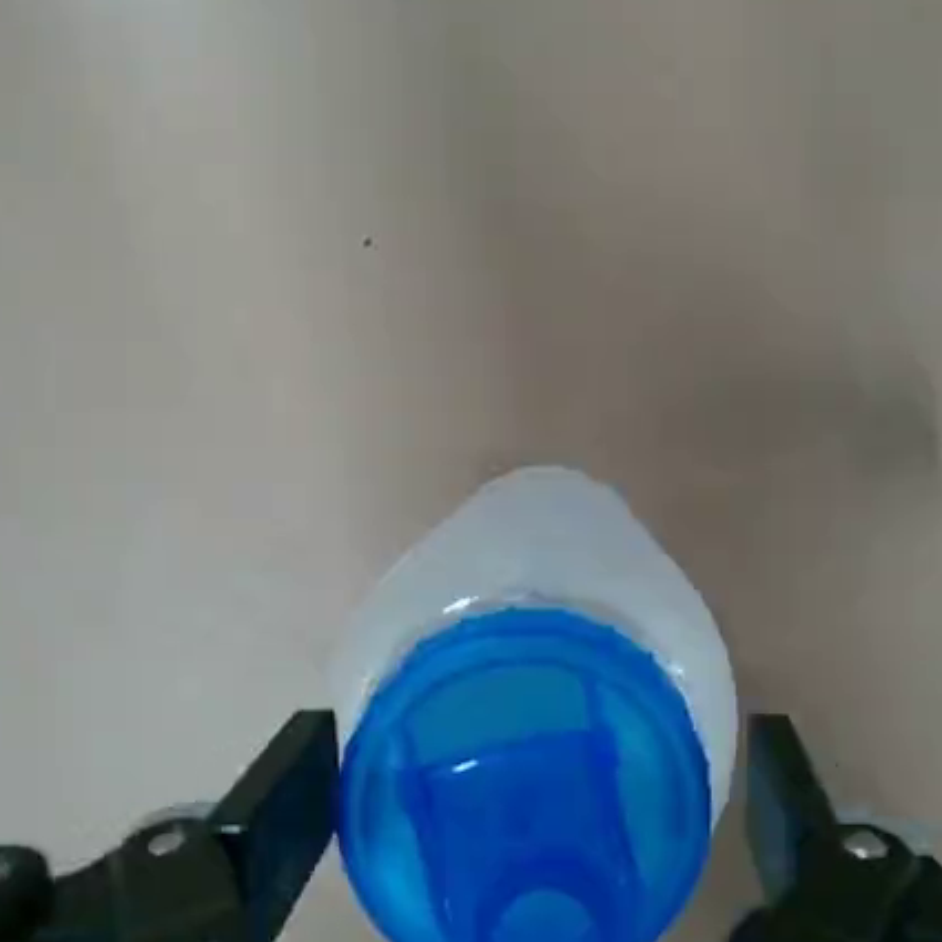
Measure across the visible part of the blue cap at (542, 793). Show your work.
Physical span: about 5.8 cm
Edges: (342, 793), (708, 793)
Span in pixels = 708 - 342 = 366 px
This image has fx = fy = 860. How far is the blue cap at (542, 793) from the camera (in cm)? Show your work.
Depth = focal length * physical span / span in pixels = 860 * 5.8 / 366 = 13.6 cm
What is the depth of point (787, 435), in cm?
38.4
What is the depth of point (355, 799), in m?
0.134
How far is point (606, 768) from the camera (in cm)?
12.9
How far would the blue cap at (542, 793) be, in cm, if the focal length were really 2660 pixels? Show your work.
Depth = focal length * physical span / span in pixels = 2660 * 5.8 / 366 = 42.2 cm
